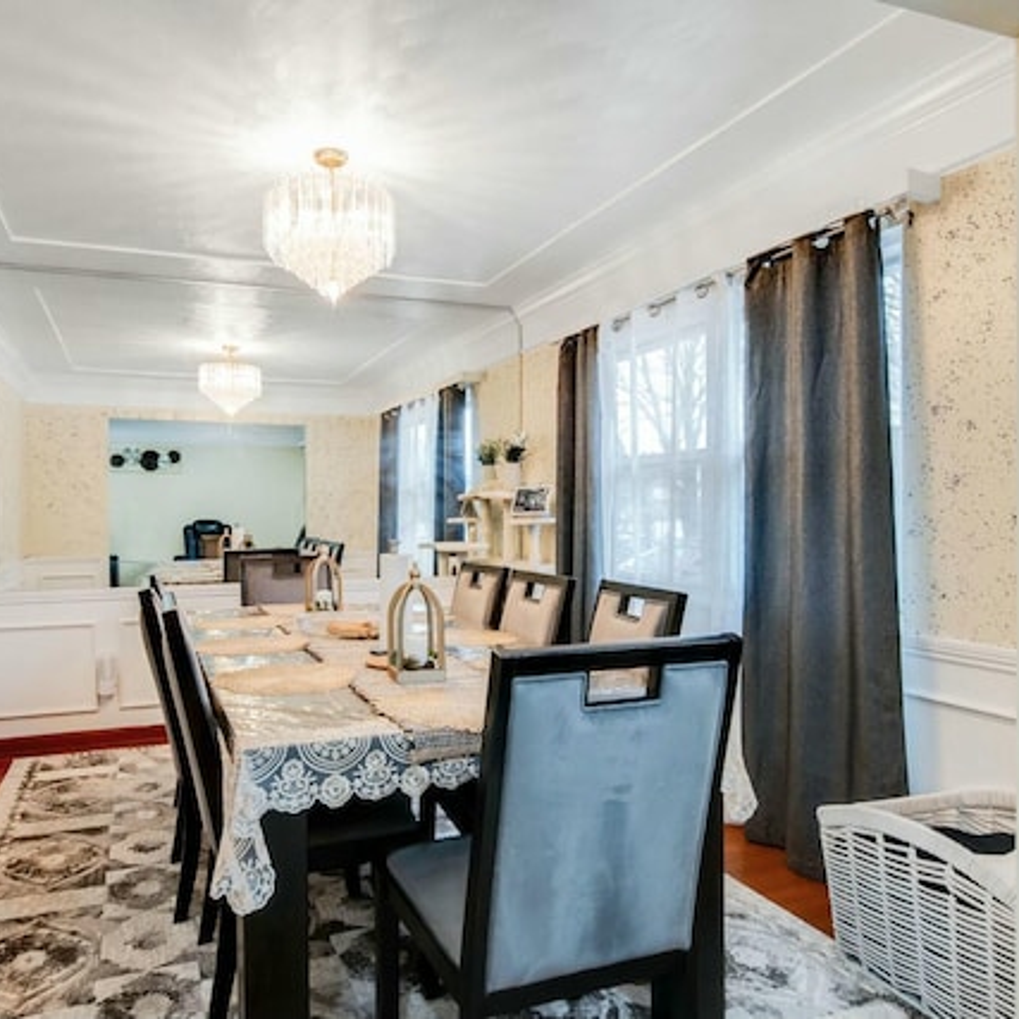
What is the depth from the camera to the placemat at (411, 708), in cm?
171.9
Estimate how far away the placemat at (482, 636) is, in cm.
278.7
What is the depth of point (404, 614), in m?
2.053
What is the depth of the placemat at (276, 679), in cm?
202.3
